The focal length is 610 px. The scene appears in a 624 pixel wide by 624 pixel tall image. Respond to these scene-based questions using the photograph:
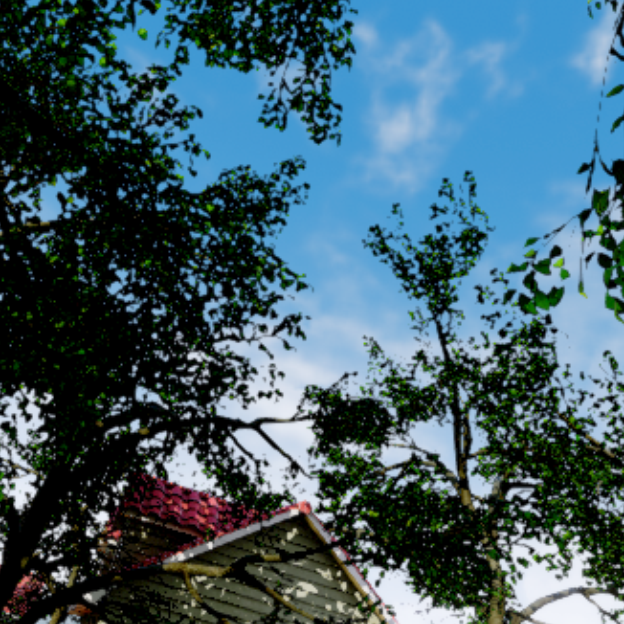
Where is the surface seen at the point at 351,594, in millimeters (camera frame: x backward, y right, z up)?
(-15276, 898, -7074)

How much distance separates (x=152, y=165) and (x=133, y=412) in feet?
17.5

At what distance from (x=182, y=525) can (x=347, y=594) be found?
446 cm

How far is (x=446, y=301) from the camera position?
3417 cm

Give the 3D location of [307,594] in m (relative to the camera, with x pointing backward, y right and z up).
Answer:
(-14.85, -0.19, -6.92)

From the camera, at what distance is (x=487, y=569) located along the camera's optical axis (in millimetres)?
8277

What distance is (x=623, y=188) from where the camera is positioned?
7527mm

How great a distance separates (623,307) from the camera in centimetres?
648

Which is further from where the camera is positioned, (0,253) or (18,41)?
(18,41)

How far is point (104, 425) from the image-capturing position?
37.4ft

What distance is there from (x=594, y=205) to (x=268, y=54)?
18180mm

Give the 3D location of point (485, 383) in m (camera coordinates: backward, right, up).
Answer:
(-23.58, 6.34, -2.74)

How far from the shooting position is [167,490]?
1582 cm

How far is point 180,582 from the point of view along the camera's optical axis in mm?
13823

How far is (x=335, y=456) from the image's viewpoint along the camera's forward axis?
54583 millimetres

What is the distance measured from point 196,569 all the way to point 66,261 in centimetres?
479

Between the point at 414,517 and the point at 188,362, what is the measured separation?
3725 millimetres

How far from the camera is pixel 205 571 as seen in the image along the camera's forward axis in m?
8.65

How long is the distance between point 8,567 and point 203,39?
14083 millimetres
